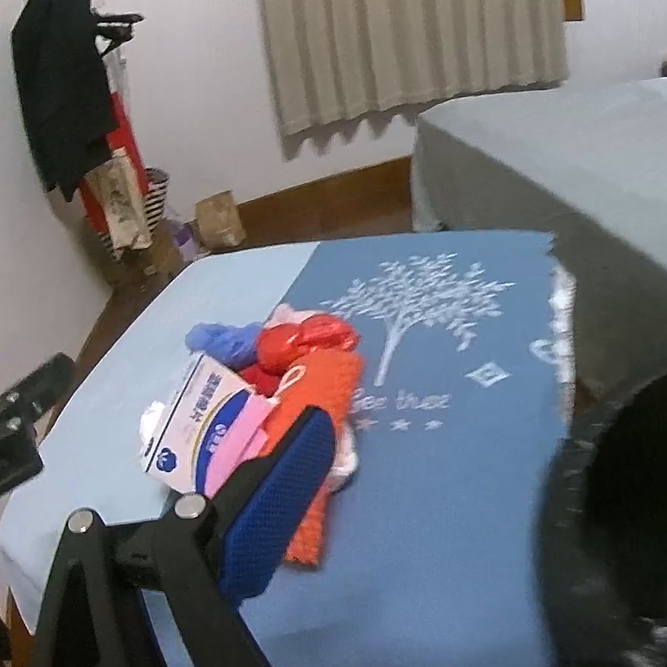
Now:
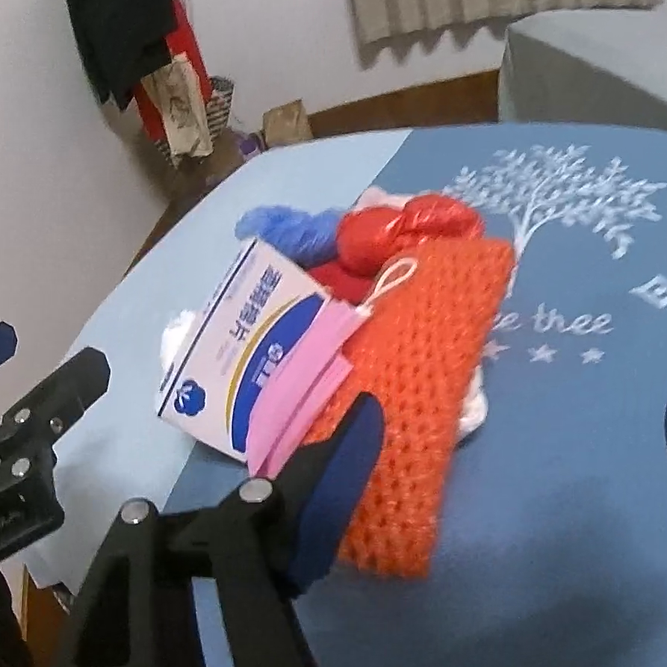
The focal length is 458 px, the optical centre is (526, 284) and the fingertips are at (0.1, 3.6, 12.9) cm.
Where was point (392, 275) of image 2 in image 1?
[290, 376]
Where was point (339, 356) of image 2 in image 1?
[259, 431]
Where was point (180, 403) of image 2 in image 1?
[160, 464]
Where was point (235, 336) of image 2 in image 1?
[194, 419]
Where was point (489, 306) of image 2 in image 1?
[345, 397]
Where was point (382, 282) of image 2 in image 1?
[284, 381]
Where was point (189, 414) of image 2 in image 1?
[166, 471]
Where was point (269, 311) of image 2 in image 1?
[214, 402]
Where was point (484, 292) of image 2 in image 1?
[341, 388]
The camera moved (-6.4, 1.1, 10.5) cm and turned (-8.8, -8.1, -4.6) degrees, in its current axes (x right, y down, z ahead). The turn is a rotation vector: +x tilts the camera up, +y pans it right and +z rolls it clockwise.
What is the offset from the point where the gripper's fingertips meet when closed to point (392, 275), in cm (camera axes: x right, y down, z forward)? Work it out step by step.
Match in image 1: (290, 376)
Lens distortion: too large to triangulate
Depth ≈ 19.7 cm
Right of the camera = (x - centre x) · depth / focal length = (392 - 526) · 19.7 / 458 = -5.8 cm
Down from the camera = (y - centre y) · depth / focal length = (275 - 284) · 19.7 / 458 = -0.4 cm
Offset = (right, down, depth) - fingertips = (-5.8, -0.4, 19.7) - (0.1, 3.6, 12.9) = (-5.9, -4.0, 6.8) cm
Between the fingers? no
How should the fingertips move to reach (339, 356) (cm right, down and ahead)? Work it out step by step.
Match in image 1: (259, 431)
Lens distortion: too large to triangulate
Depth ≈ 18.1 cm
Right of the camera ≈ -7.9 cm
Down from the camera ≈ 3.1 cm
Offset = (right, down, depth) - fingertips = (-7.9, 3.1, 18.1) - (0.1, 3.6, 12.9) = (-8.0, -0.5, 5.2) cm
Between the fingers? no
